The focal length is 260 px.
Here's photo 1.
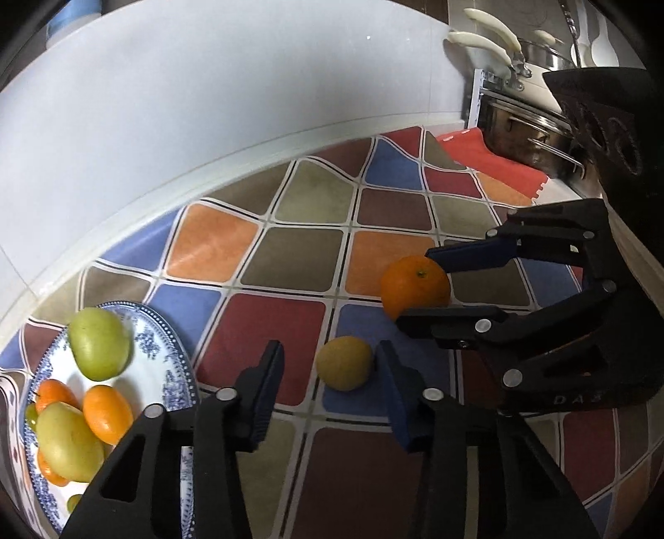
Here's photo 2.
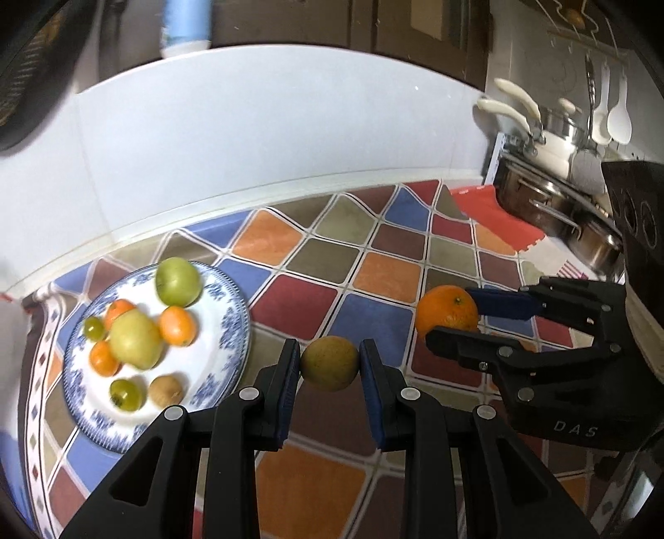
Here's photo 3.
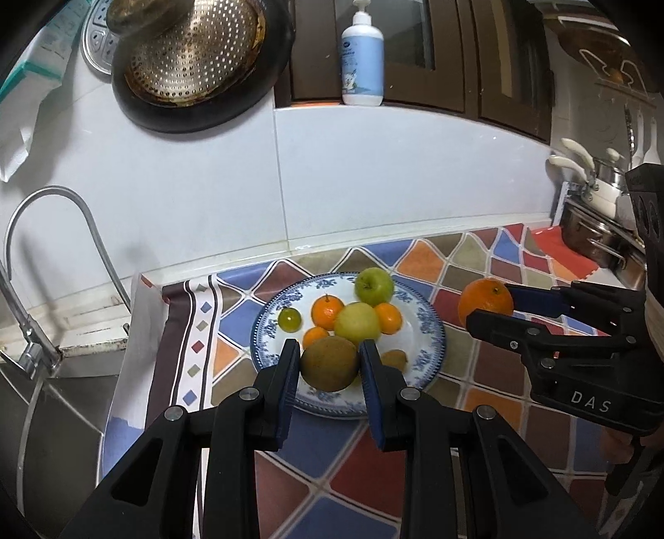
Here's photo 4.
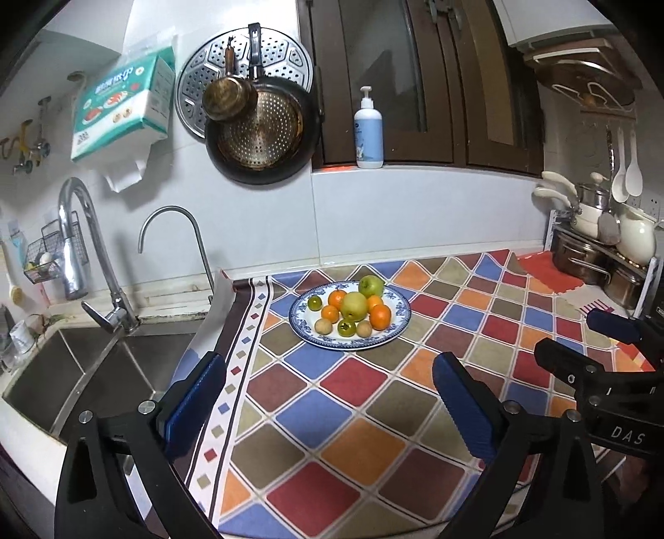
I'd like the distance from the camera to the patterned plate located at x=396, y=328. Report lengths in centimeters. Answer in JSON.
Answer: {"result_cm": 39.7}
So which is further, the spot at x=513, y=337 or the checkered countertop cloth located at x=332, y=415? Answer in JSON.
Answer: {"result": "spot at x=513, y=337"}
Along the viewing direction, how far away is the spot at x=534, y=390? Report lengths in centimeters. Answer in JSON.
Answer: {"result_cm": 24.4}
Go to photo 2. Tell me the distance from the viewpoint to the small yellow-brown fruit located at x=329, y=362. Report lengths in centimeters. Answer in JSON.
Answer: {"result_cm": 11.2}
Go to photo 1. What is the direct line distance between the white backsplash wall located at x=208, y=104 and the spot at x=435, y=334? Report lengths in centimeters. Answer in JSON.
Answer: {"result_cm": 24.0}
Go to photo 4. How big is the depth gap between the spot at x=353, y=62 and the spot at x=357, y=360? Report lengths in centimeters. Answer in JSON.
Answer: {"result_cm": 8.0}
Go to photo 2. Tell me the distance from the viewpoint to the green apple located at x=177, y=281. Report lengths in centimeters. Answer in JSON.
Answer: {"result_cm": 20.2}
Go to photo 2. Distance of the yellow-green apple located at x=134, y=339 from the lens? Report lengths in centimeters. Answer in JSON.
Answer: {"result_cm": 15.1}
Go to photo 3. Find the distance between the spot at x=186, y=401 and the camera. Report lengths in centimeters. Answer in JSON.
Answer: {"result_cm": 21.4}
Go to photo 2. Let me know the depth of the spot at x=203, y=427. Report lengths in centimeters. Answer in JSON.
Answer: {"result_cm": 6.5}
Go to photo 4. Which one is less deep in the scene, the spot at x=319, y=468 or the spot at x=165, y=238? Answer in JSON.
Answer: {"result": "spot at x=319, y=468"}
